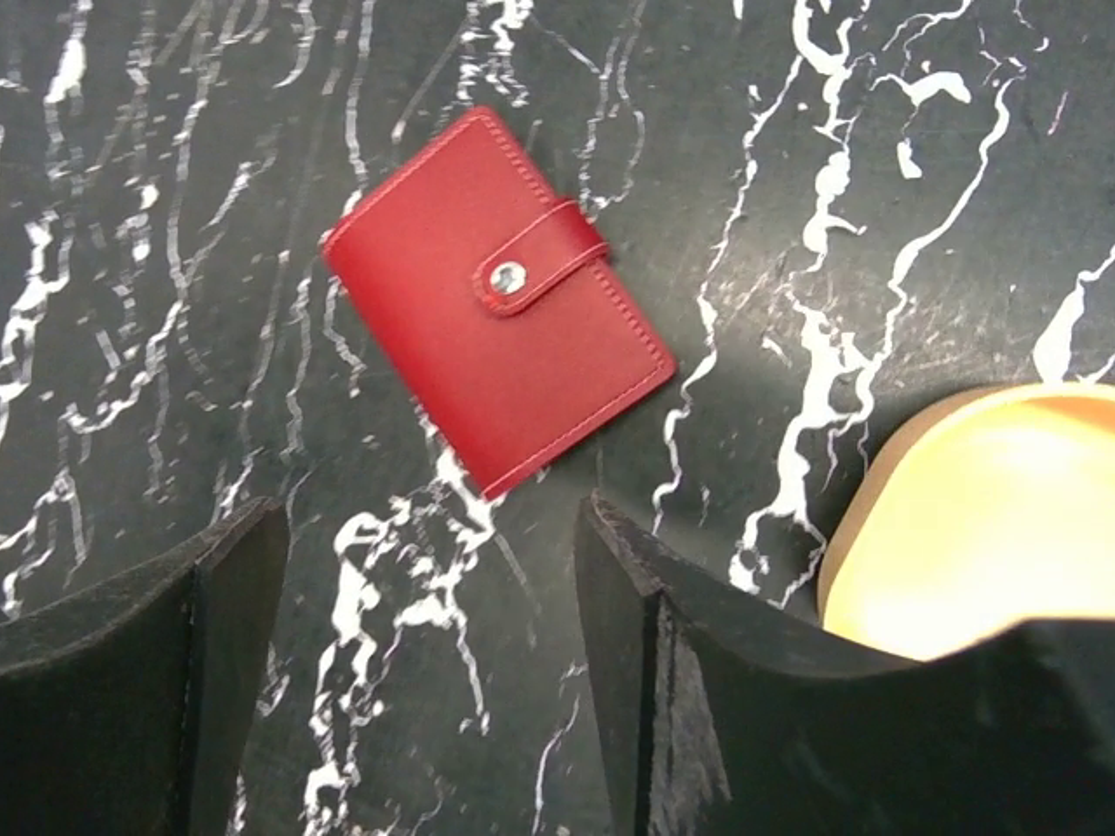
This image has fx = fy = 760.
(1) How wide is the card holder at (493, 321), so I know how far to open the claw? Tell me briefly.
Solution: The card holder at (493, 321) is approximately 3.1 inches in width.
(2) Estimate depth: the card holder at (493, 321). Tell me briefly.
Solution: In this image, the depth of the card holder at (493, 321) is roughly 9.4 inches.
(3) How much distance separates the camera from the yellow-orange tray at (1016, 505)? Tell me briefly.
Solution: The yellow-orange tray at (1016, 505) is at a depth of 8.1 inches.
